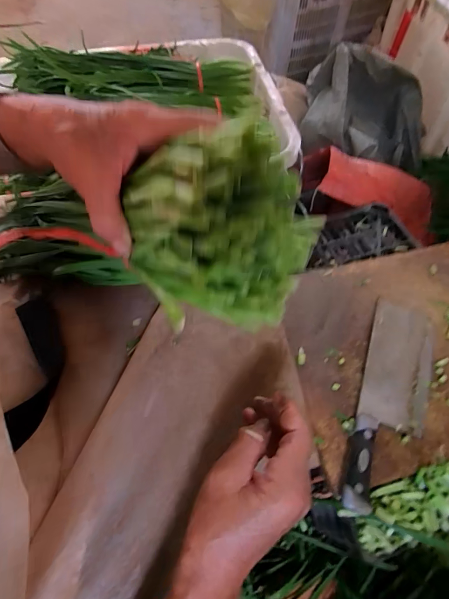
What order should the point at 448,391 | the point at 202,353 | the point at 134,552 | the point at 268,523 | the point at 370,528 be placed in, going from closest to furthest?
the point at 268,523 < the point at 134,552 < the point at 202,353 < the point at 370,528 < the point at 448,391

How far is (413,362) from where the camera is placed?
0.431m

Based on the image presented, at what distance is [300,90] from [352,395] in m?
0.836

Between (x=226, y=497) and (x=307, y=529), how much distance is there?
1.399ft

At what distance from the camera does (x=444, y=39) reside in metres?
0.870

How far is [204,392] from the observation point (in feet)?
0.963

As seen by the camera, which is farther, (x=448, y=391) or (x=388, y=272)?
(x=388, y=272)

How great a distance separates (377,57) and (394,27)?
1.413ft

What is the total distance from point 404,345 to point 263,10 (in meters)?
1.125

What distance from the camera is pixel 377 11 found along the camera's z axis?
3.747 feet

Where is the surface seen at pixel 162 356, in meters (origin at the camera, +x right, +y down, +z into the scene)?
(-0.057, 0.053, 0.299)

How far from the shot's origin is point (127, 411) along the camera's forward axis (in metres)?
0.267

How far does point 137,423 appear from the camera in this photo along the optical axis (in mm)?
265

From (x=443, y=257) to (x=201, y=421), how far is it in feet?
1.567

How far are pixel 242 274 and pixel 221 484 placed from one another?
13.9 cm

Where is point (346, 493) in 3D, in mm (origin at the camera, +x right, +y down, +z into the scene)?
(131, 209, 346)

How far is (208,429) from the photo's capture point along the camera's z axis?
0.930 feet

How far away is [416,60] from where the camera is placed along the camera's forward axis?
0.961 m

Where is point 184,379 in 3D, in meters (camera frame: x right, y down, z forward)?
(-0.036, 0.072, 0.293)

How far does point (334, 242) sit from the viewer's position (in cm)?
56.9

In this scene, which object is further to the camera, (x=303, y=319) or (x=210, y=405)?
(x=303, y=319)

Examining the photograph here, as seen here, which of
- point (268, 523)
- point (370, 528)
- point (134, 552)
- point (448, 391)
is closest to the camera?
point (268, 523)

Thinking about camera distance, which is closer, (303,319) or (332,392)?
(332,392)
